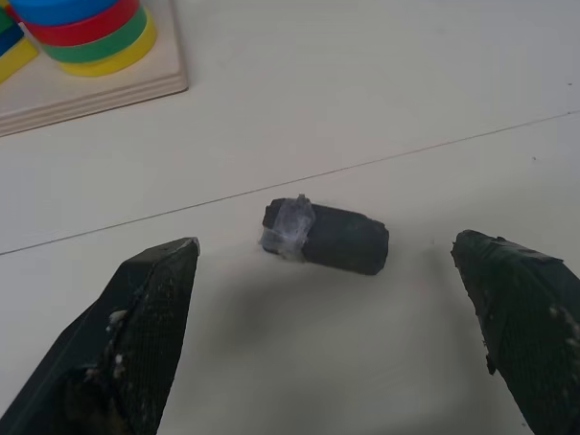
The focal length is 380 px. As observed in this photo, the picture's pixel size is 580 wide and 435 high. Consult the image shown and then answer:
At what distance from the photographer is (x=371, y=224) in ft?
0.39

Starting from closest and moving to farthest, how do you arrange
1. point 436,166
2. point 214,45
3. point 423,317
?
point 423,317
point 436,166
point 214,45

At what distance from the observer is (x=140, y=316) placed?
66mm

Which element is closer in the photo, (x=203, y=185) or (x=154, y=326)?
(x=154, y=326)

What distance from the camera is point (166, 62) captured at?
0.583ft

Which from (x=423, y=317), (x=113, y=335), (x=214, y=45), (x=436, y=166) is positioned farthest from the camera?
(x=214, y=45)

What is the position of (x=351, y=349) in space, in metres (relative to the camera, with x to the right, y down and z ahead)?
(0.018, 0.038, 0.109)

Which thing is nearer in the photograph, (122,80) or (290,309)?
(290,309)

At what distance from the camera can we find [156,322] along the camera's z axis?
2.85 inches

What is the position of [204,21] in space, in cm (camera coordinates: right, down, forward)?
(-4.8, -11.2, 21.3)

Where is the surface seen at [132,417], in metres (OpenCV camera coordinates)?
(-0.026, 0.034, 0.063)

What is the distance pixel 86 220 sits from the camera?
143 mm

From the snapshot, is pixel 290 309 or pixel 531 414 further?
pixel 290 309

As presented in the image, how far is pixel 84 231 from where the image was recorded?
0.459 feet

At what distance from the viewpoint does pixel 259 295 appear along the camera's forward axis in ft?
0.39

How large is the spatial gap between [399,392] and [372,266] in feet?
0.12

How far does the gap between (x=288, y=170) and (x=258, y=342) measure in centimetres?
6.7

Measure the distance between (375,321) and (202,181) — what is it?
0.08 metres

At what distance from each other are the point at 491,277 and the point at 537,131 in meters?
0.10

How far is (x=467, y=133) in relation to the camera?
150 mm

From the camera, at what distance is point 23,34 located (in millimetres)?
181

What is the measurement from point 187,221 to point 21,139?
4.00 inches

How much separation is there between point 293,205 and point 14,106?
13.9cm
